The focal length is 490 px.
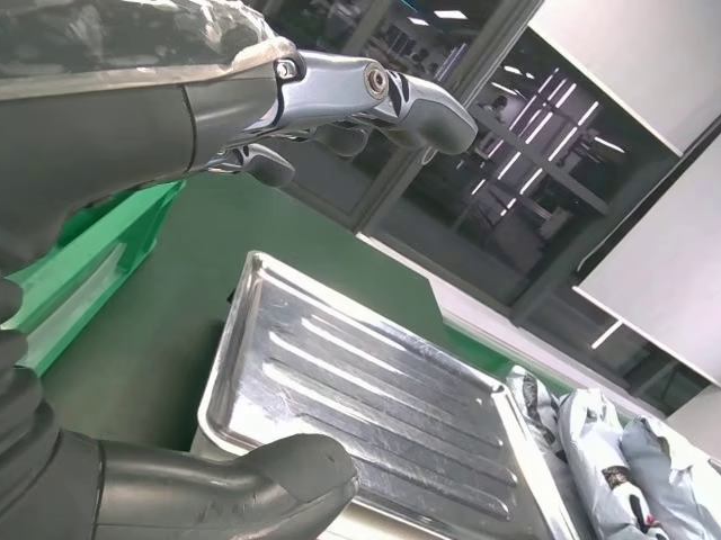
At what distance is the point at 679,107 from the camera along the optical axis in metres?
2.740

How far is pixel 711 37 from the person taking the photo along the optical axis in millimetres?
2599

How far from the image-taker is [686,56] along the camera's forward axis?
263.6cm

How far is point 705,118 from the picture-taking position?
2754 millimetres

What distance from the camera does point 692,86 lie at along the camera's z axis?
2.691 m

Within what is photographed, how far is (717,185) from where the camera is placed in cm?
288.8

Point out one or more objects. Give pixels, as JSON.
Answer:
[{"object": "steel pan", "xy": [363, 416]}, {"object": "green box", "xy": [91, 271]}]
